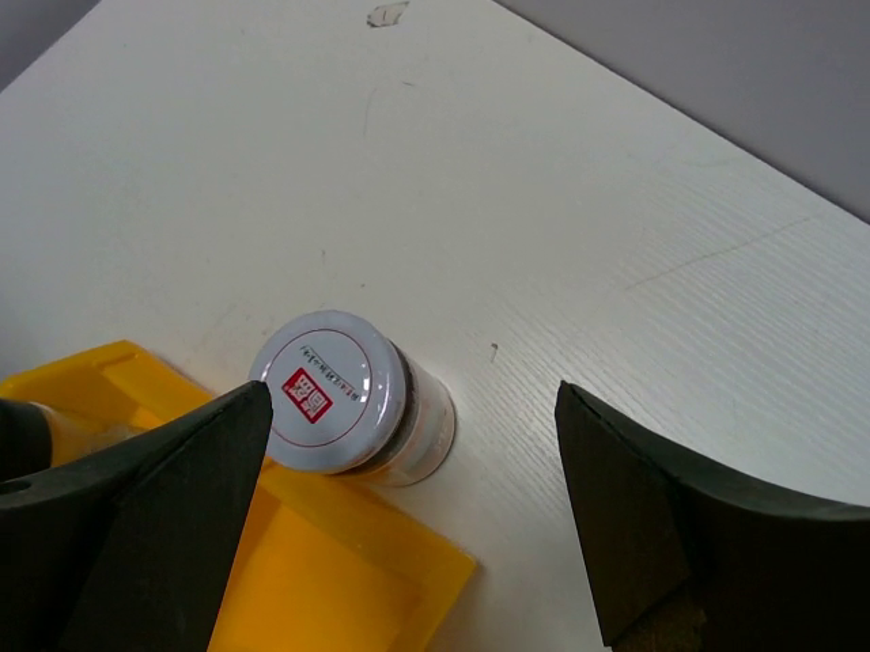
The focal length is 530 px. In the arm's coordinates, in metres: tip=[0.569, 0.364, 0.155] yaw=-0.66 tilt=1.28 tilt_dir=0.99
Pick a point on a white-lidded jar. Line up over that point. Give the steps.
White-lidded jar: pixel (358, 408)
Going straight down, the gripper lands at: (487, 460)
Gap right in the picture ≈ -0.031 m
Gap up in the picture ≈ 0.006 m
Picture right, in the arm's axes = (cos(yaw), sin(yaw)) = (cos(-0.66), sin(-0.66)) = (0.790, -0.613)
Picture up, in the arm's axes = (-sin(yaw), cos(yaw)) = (0.613, 0.790)
Move = gap right * picture right + gap up * picture up = -0.031 * (0.790, -0.613) + 0.006 * (0.613, 0.790) = (-0.021, 0.024) m
Goal = tip + move = (0.569, 0.364) + (-0.021, 0.024) = (0.548, 0.388) m
Distance to move = sqrt((-0.021)^2 + 0.024^2) = 0.032 m
Lined up to begin with (within 0.02 m)? 0.032 >= 0.02, so no
